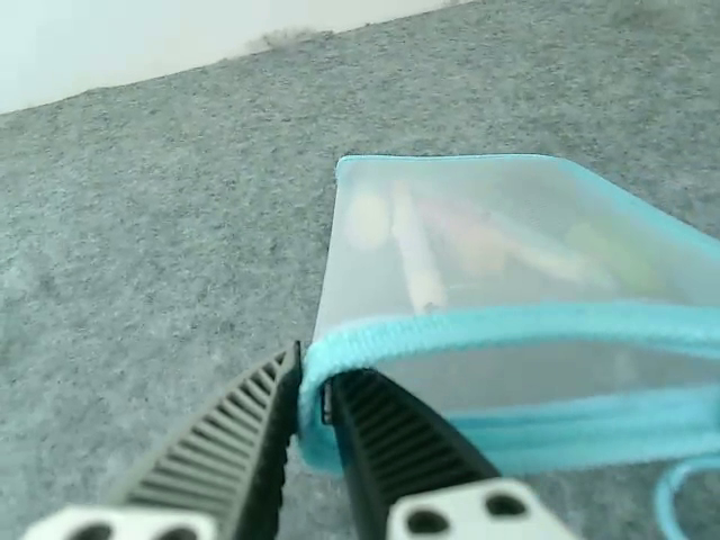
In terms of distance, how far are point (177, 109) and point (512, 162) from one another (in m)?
0.248

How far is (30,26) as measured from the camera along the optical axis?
379mm

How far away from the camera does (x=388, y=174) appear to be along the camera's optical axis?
0.292 m

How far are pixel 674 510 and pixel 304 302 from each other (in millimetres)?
171

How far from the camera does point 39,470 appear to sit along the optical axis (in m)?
0.211

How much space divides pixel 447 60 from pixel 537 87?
72mm

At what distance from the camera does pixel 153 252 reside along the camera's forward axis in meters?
0.285

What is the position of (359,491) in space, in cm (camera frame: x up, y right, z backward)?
(-3.8, 0.0, -8.7)

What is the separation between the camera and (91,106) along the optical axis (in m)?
0.399

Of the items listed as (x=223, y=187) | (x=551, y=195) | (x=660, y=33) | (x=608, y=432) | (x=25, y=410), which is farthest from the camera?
(x=660, y=33)

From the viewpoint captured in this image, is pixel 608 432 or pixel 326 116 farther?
pixel 326 116

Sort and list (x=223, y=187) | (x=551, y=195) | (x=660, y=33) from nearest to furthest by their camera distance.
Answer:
(x=551, y=195) → (x=223, y=187) → (x=660, y=33)

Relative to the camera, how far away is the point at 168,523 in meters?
0.070

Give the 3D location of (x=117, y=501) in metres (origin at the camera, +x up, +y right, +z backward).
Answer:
(-0.034, -0.036, -0.075)

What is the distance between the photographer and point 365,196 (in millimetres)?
282

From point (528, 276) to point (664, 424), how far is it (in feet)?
0.317

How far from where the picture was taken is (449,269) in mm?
231

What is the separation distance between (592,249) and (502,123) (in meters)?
0.121

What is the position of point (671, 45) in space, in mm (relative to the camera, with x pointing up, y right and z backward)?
(160, 221, -358)

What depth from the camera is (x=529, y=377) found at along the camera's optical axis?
0.666ft

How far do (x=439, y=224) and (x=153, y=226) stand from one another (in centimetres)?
16.7

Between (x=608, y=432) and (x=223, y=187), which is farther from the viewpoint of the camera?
(x=223, y=187)

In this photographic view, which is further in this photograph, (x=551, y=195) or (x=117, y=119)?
(x=117, y=119)
